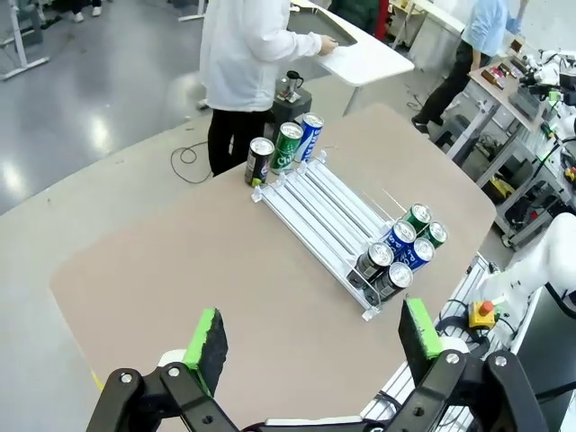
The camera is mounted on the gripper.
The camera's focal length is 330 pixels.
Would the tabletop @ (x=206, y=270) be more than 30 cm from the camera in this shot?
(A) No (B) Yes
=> B
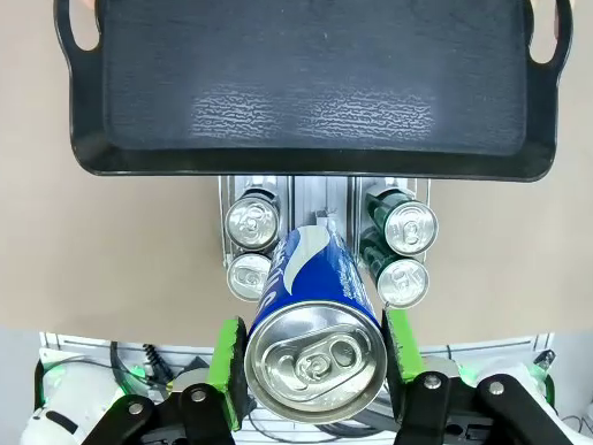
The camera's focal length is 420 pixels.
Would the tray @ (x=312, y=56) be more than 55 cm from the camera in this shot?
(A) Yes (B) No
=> B
